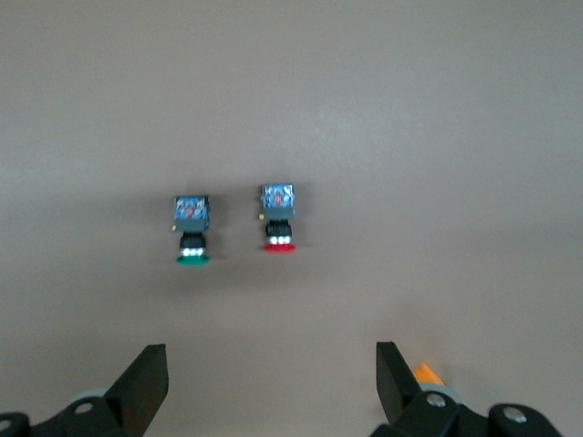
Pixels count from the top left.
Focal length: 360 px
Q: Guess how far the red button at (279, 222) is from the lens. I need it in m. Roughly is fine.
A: 0.40
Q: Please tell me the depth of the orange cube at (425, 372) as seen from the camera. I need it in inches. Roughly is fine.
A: 17
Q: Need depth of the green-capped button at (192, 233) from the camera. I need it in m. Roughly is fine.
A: 0.41
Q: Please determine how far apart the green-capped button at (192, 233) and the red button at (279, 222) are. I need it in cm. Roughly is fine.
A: 10
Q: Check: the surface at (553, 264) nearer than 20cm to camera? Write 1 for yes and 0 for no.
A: 0
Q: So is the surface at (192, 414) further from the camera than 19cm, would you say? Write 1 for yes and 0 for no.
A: 1
